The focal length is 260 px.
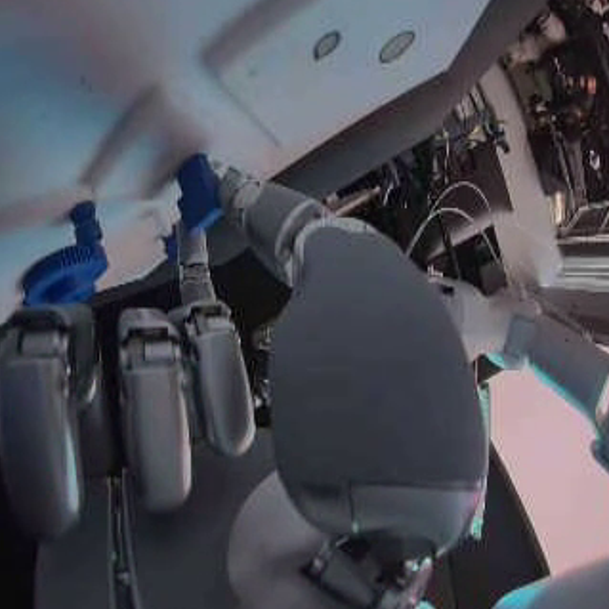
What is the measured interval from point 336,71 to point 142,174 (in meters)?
0.10

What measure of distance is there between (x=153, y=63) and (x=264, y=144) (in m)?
0.10

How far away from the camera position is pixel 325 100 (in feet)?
0.43

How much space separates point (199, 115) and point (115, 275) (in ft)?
0.66

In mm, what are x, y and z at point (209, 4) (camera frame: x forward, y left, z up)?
(49, 23, 68)

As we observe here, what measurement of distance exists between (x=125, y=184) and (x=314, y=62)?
93mm

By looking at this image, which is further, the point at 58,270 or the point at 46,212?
the point at 58,270

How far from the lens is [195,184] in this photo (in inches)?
4.52

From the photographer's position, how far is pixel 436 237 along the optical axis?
137.0 centimetres

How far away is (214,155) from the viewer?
0.398ft

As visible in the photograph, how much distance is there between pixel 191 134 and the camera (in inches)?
3.73

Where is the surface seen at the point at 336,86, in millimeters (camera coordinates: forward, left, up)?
(121, -22, 94)

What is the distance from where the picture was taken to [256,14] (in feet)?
0.20

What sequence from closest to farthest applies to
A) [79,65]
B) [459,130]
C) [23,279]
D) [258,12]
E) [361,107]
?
[79,65], [258,12], [23,279], [361,107], [459,130]

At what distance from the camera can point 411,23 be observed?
0.09 metres

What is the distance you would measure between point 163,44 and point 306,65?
6.0 cm

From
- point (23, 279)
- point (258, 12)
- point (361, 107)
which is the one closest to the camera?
point (258, 12)

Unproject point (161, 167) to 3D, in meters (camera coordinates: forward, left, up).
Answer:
(0.099, 0.065, 0.052)

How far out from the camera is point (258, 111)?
0.10 meters

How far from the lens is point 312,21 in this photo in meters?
0.07

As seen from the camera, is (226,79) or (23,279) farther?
(23,279)

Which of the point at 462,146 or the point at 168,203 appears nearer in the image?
the point at 168,203

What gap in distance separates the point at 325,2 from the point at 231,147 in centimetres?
8.3
